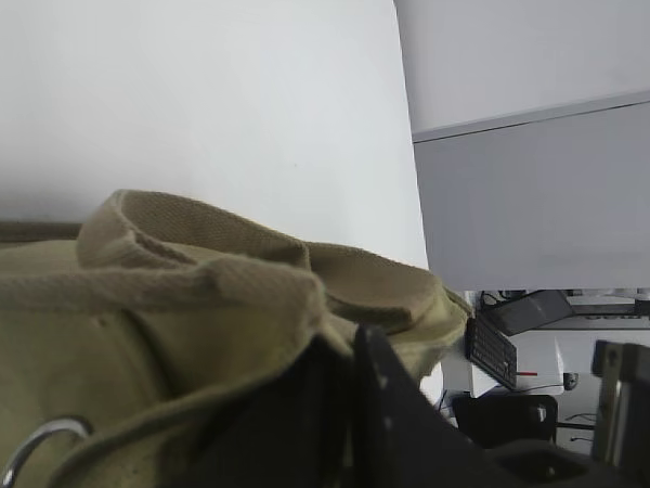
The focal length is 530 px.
From where the picture was taken, the point at x=644, y=129 is about 0.91 metres away.
Of the two, the point at x=356, y=31 and the point at x=94, y=188, the farther is the point at x=356, y=31.
Relative to the camera, the point at x=389, y=241 sits at a depth of 0.67 metres.
Between the point at x=595, y=227 and the point at x=334, y=192, the greater distance from the camera belongs to the point at x=595, y=227.
The camera sees the point at x=423, y=103 at a depth of 0.85 metres.
